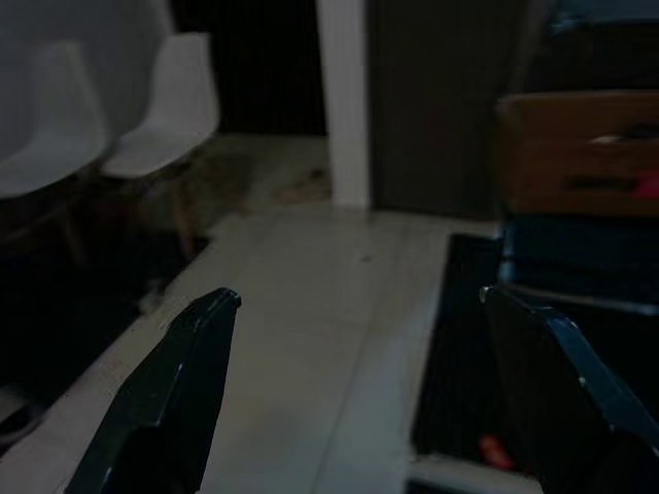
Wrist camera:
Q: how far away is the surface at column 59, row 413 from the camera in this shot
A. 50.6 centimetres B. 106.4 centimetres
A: B. 106.4 centimetres
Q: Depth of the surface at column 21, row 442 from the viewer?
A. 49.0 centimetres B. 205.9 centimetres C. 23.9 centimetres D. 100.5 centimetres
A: D. 100.5 centimetres
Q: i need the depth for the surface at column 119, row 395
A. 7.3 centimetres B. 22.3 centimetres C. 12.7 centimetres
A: A. 7.3 centimetres
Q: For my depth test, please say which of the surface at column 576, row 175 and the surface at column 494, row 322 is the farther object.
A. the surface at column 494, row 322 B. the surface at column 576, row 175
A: B. the surface at column 576, row 175
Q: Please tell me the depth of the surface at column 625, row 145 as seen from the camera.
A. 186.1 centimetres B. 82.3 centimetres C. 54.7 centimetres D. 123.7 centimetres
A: B. 82.3 centimetres
